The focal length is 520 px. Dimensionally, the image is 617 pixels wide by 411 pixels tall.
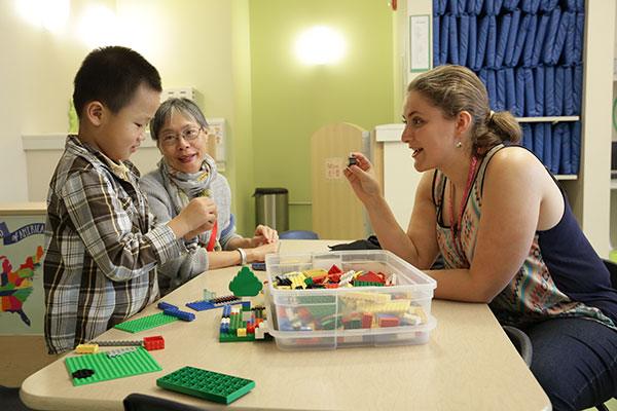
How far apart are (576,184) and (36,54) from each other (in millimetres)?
4025

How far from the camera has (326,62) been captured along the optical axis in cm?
552

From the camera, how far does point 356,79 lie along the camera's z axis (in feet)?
18.1

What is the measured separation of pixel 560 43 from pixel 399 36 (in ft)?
4.28

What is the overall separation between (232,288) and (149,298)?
0.29 m

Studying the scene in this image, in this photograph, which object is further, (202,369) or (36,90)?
(36,90)

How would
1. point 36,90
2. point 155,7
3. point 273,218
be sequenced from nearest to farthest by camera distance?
point 36,90
point 155,7
point 273,218

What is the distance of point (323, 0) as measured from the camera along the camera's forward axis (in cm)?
547

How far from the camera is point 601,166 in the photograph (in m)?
3.67

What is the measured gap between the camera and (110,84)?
4.34ft

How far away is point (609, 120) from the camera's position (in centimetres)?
360

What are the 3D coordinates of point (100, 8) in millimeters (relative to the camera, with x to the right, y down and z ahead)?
(-1699, -1607, 4215)

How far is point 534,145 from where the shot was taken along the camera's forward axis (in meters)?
3.80

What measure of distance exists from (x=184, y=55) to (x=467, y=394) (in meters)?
4.09

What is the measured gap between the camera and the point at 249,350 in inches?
40.1

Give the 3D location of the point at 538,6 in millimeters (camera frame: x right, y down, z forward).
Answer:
(1611, -1395, 3621)

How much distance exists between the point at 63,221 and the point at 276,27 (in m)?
4.73

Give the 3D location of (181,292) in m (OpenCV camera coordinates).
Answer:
(-0.36, 0.25, 1.48)

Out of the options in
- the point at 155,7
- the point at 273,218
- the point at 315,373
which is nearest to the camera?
the point at 315,373

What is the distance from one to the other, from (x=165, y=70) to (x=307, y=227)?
7.63ft

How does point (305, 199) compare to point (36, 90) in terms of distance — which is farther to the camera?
point (305, 199)

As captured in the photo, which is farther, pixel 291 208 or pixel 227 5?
pixel 291 208

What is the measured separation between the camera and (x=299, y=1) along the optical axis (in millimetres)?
5496
